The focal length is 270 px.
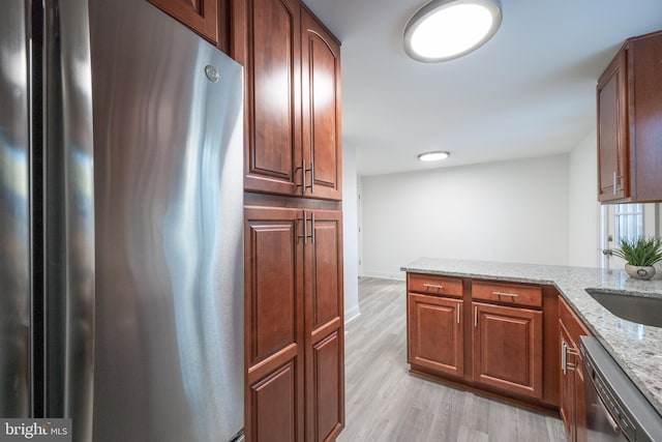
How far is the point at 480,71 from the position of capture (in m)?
1.80

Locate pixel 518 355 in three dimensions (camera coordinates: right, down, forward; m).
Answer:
(1.31, 0.94, 1.91)

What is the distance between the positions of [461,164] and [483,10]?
4.22m

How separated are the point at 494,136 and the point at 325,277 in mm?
3080

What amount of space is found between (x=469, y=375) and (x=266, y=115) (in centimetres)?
231

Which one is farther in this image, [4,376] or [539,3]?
[539,3]

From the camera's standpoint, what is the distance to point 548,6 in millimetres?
1250

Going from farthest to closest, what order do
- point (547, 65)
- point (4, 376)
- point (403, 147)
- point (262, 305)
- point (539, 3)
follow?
point (403, 147)
point (547, 65)
point (539, 3)
point (262, 305)
point (4, 376)

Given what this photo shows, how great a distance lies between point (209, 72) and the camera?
0.69m

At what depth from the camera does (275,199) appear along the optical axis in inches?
41.8

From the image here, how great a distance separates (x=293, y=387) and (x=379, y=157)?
12.4 feet

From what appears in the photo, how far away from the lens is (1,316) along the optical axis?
1.18 feet

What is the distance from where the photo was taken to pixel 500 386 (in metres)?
1.98

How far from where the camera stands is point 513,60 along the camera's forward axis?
1676 mm

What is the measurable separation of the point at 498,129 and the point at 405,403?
113 inches

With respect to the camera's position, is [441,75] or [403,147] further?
[403,147]

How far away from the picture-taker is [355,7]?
127 centimetres

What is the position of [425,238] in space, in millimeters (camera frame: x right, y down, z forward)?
(1961, 364, 5668)

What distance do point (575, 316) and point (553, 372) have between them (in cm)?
79

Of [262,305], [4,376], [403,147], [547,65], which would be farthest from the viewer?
[403,147]

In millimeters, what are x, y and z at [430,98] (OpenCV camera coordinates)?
(807, -986, 2211)

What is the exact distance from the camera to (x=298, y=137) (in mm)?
1160

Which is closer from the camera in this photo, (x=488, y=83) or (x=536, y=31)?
(x=536, y=31)
